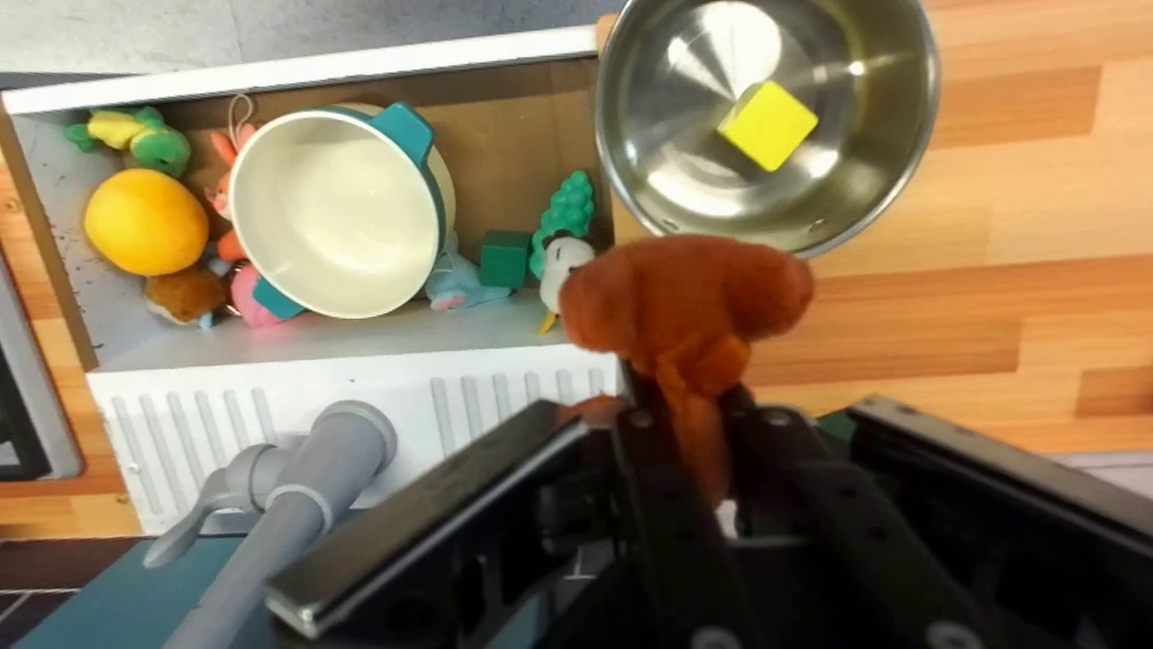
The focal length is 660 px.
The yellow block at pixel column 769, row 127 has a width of 37 millimetres.
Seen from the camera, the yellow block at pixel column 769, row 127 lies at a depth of 313 millimetres.
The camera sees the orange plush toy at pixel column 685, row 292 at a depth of 147 millimetres.
